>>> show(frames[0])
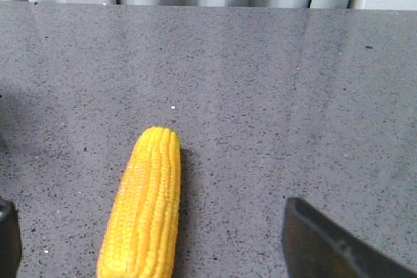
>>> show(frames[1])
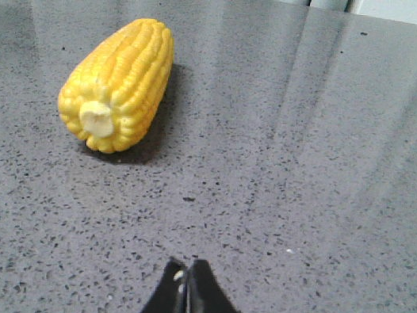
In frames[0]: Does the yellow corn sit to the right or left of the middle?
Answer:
left
